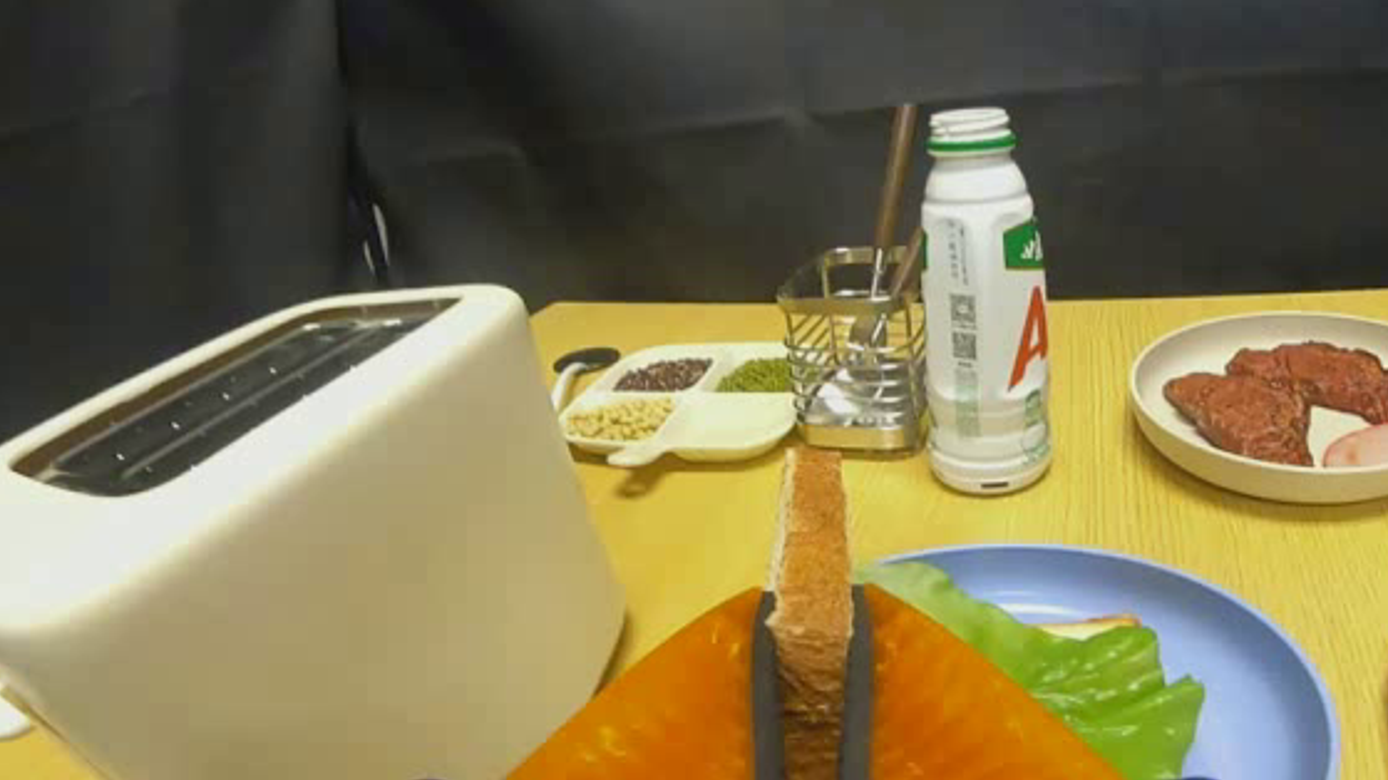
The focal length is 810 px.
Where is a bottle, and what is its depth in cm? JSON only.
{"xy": [982, 309], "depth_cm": 36.9}
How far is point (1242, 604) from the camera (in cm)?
23.1
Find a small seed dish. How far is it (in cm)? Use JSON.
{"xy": [679, 401], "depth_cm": 50.9}
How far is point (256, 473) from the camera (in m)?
0.13
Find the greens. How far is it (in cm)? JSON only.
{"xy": [1098, 671], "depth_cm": 21.9}
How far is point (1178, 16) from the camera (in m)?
0.62
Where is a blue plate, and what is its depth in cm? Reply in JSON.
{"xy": [1272, 684], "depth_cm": 20.1}
